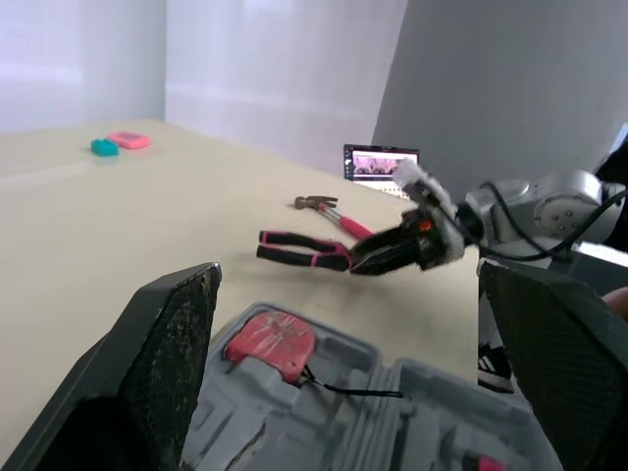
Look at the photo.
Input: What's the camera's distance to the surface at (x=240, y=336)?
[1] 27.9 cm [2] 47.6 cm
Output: [1]
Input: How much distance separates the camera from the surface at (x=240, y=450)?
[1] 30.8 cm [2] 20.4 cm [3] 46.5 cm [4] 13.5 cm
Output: [2]
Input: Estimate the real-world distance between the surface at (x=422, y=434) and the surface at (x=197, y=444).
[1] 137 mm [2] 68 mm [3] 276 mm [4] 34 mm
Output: [1]
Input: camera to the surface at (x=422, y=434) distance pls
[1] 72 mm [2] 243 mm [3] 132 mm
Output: [2]
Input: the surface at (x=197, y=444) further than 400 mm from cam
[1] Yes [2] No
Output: [2]
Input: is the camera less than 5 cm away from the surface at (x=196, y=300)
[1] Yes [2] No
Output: [2]
